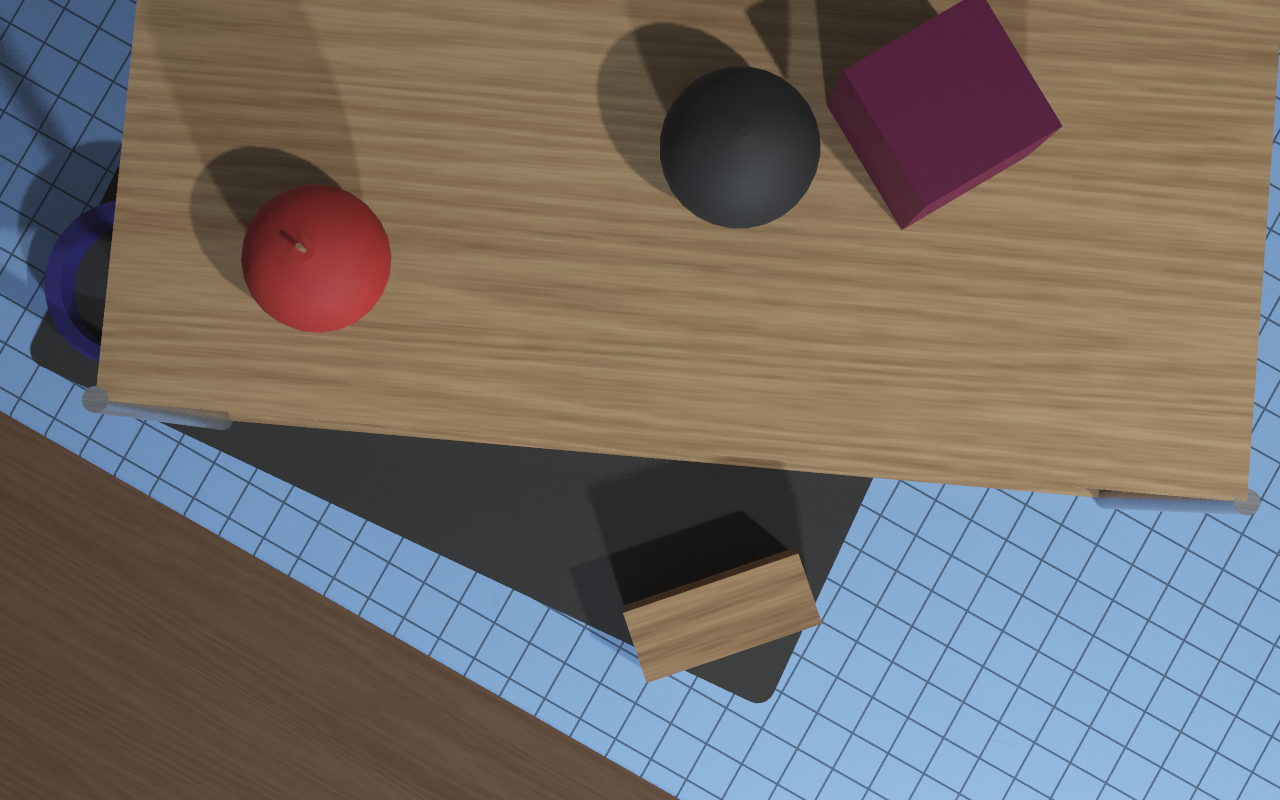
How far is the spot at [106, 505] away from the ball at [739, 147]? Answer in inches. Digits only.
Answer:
46.0
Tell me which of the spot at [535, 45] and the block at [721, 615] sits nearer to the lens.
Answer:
spot at [535, 45]
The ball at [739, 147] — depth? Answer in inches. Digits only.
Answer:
27.2
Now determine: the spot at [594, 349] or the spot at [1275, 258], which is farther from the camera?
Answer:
spot at [1275, 258]
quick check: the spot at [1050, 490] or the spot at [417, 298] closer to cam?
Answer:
spot at [417, 298]
